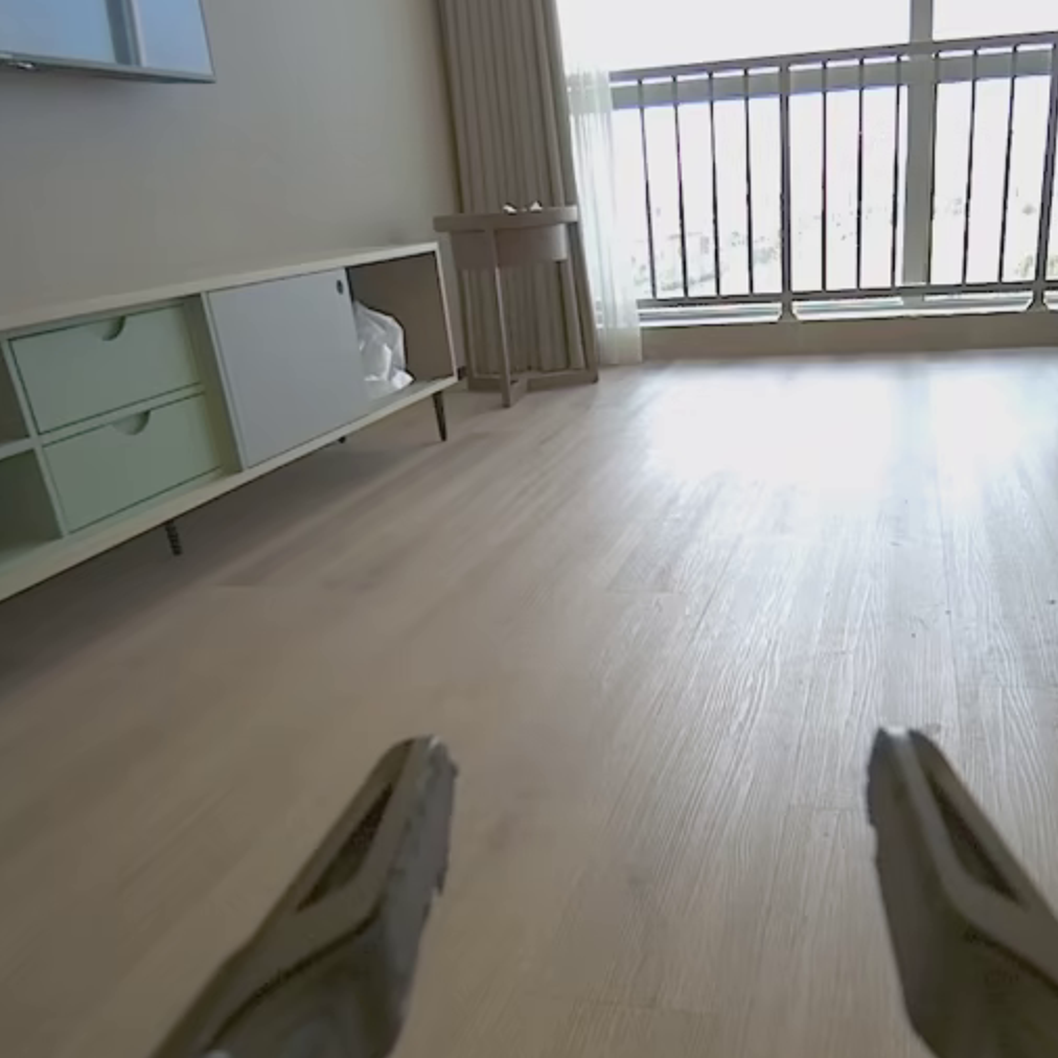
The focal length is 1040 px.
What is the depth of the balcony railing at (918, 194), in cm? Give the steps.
True size ≈ 74.8 cm
Endpoints: (907, 45), (927, 299)
Size in pixels = sqrt((927 - 907)^2 + (299 - 45)^2) = 255 px
Distance from the camera = focal length * true size / size in pixels = 1040 * 74.8 / 255 = 305.1 cm
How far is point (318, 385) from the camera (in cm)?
204.8
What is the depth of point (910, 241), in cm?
327.6
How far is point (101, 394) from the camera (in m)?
1.55
